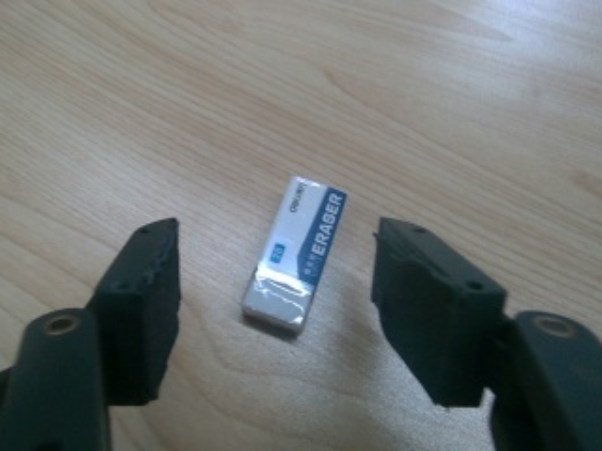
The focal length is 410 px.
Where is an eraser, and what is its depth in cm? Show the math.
Location: (279, 294)
Endpoints: (270, 321), (321, 184)
Span in pixels = √((321 − 270)² + (321 − 184)²) = 146 px
Actual span ≈ 4.3 cm
Distance from the camera = focal length × actual span / span in pixels = 410 × 4.3 / 146 = 12.1 cm
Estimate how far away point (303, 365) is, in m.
0.113
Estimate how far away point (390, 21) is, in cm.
16.6
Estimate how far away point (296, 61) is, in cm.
15.9
